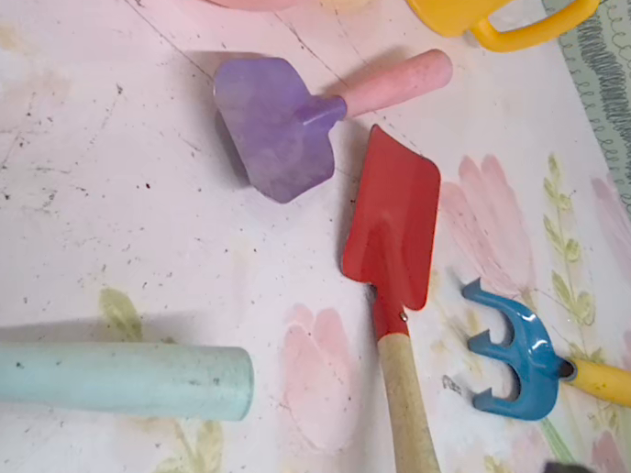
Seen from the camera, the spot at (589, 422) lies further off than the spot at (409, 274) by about 11 cm.
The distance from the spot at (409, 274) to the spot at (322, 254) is 6 cm.
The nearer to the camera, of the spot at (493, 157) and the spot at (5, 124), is the spot at (5, 124).
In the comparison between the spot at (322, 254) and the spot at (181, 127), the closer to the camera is the spot at (181, 127).
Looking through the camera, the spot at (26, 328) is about 22 cm away.
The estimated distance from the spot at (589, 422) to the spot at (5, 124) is 43 cm.
